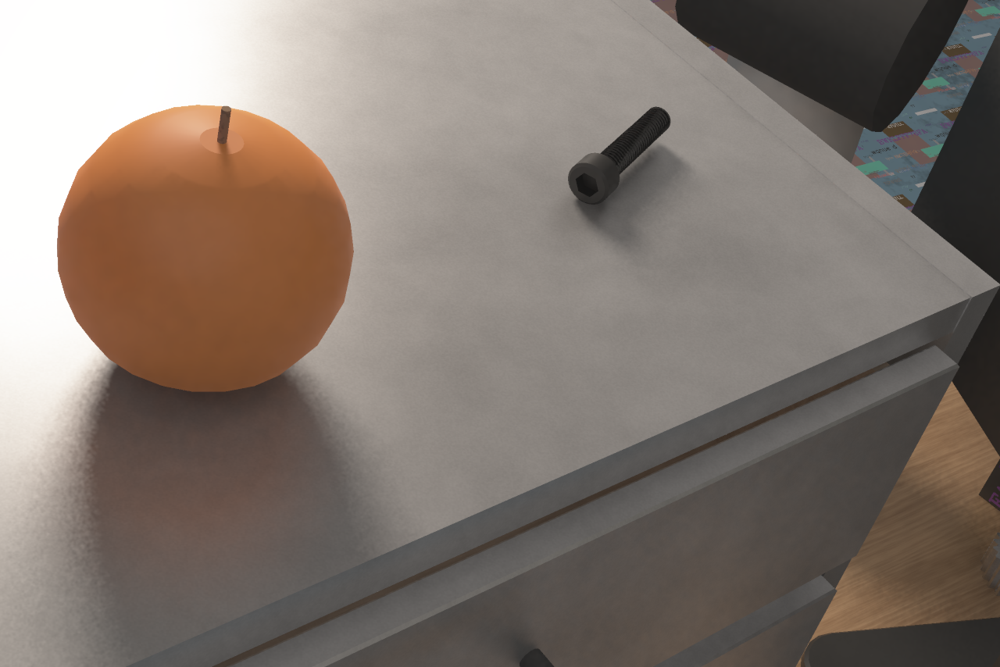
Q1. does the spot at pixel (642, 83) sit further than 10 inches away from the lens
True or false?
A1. True.

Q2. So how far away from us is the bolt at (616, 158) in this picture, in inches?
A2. About 22.8 inches.

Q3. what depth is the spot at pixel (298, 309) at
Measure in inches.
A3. 17.2 inches.

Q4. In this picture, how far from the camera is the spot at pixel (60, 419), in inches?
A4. About 17.8 inches from the camera.

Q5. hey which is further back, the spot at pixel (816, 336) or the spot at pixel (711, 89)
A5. The spot at pixel (711, 89).

